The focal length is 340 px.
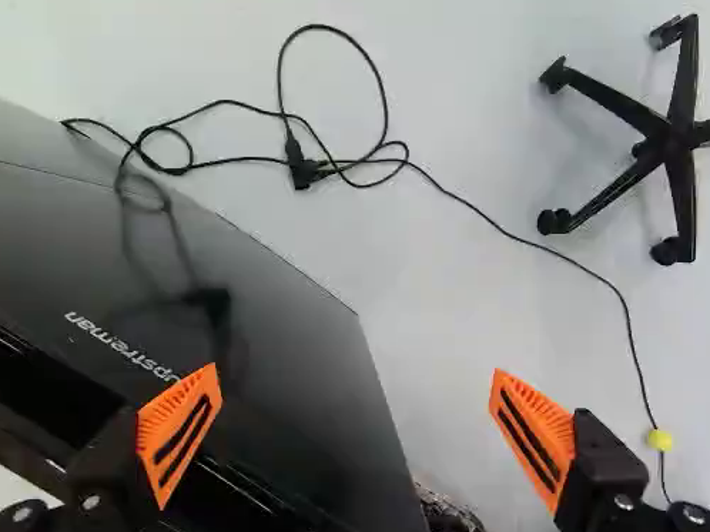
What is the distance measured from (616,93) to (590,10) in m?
0.29

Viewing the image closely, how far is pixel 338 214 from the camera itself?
3.073 ft

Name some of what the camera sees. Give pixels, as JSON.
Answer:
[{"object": "black cable", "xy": [384, 160]}]

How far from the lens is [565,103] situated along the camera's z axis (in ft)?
3.17

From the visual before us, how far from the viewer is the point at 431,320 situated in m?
0.97

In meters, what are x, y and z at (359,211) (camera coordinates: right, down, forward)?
(0.013, -0.144, 0.941)

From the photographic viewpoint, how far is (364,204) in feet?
3.09

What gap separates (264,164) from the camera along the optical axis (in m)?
0.92

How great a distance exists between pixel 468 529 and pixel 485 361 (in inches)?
18.97

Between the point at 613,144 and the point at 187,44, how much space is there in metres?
1.16

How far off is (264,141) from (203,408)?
33.98 inches

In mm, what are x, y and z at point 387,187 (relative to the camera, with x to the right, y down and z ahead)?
(86, -208, 943)

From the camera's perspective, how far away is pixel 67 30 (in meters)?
0.86

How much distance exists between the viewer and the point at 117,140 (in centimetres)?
87.5

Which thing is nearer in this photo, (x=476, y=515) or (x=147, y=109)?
(x=147, y=109)

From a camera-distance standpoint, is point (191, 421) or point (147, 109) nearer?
point (191, 421)

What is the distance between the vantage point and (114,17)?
2.842 feet
